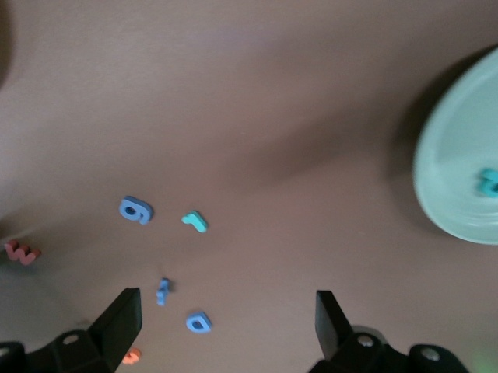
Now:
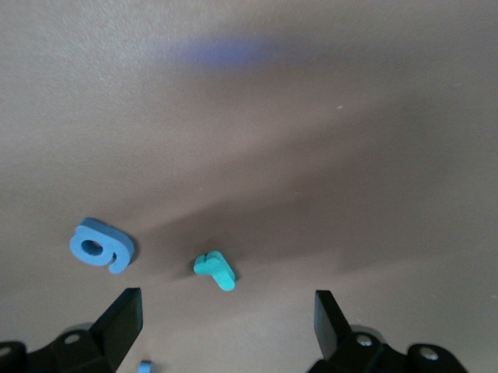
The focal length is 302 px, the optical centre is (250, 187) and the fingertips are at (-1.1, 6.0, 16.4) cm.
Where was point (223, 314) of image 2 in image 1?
[203, 247]
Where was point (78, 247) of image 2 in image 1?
[123, 210]
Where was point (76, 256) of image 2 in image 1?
[122, 215]
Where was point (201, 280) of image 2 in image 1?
[187, 226]
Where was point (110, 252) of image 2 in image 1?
[140, 213]
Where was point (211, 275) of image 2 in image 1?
[192, 224]
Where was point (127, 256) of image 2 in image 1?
[148, 215]
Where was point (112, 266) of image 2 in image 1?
[141, 221]
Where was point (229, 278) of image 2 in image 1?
[203, 226]
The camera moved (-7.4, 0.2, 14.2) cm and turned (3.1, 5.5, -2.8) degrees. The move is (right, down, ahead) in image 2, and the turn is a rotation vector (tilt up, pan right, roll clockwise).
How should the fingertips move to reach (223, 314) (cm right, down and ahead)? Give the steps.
Match in image 1: (203, 247)
Lens distortion: small
Without the rotation = (203, 247) rotated by (-3.1, -5.5, 2.8) degrees = (169, 262)
Shift in x = 169 − 223 = -54 px
Pixels from centre = 169 − 250 = -81 px
Depth = (focal length × move right − pixels from centre × move ahead) / shift = (302 × (-7.4) − (-81) × 14.2) / (-54) = (-2234.8 − (-1150.2)) / (-54) = -1084.6 / (-54) = 20.1 cm
Right of the camera = (x − centre x) × depth / focal length = (223 − 250) × 20.1 / 302 = -1.8 cm
Down from the camera = (y − centre y) × depth / focal length = (314 − 187) × 20.1 / 302 = 8.5 cm
Offset = (right, down, depth) − fingertips = (-1.8, 8.5, 20.1) − (-1.1, 6.0, 16.4) = (-0.7, 2.5, 3.7) cm
Between the fingers? no
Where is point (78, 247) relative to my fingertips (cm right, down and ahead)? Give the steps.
Match in image 1: (123, 210)
Lens distortion: small
Without the rotation = (123, 210) rotated by (-3.1, -5.5, 2.8) degrees = (85, 221)
Shift in y = 221 − 247 = -26 px
Pixels from centre = 221 − 187 = 34 px
Depth = (focal length × move down − pixels from centre × move ahead) / shift = (302 × 0.2 − 34 × 14.2) / (-26) = (60.4 − 482.8) / (-26) = -422.4 / (-26) = 16.2 cm
Right of the camera = (x − centre x) × depth / focal length = (78 − 250) × 16.2 / 302 = -9.2 cm
Down from the camera = (y − centre y) × depth / focal length = (247 − 187) × 16.2 / 302 = 3.2 cm
Offset = (right, down, depth) − fingertips = (-9.2, 3.2, 16.2) − (-1.1, 6.0, 16.4) = (-8.1, -2.8, -0.2) cm
Between the fingers? no
